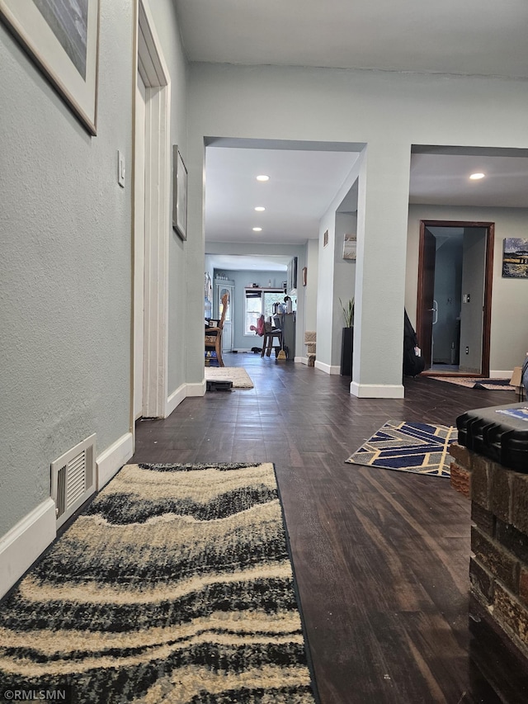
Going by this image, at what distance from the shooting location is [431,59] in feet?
11.1

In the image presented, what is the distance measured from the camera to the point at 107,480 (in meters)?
1.52

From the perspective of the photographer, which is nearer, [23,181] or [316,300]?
[23,181]

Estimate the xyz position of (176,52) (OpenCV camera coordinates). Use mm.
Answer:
(-583, -2007, 3018)

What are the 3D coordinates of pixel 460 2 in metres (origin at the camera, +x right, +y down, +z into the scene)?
(1.20, -2.14, 2.75)

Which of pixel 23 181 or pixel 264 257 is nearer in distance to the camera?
pixel 23 181

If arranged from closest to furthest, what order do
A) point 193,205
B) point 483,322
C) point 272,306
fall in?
point 193,205
point 483,322
point 272,306

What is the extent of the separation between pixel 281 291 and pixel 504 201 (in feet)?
28.3

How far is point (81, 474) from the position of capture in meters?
1.29

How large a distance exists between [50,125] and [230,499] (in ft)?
3.62

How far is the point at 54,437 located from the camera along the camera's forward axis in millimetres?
1112

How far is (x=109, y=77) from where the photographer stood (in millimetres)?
1534

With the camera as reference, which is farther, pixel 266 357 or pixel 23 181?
pixel 266 357

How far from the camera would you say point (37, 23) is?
3.18 ft

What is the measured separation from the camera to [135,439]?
84.1 inches

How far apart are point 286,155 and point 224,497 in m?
4.12

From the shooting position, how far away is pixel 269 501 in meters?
1.35

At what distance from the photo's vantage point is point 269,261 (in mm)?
12070

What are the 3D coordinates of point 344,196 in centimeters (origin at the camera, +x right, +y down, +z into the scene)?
(94, -182, 526)

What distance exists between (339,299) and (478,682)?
17.8 ft

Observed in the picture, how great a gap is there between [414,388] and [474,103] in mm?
2599

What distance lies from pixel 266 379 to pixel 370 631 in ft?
14.9

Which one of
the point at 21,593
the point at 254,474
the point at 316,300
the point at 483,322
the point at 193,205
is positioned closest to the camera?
the point at 21,593
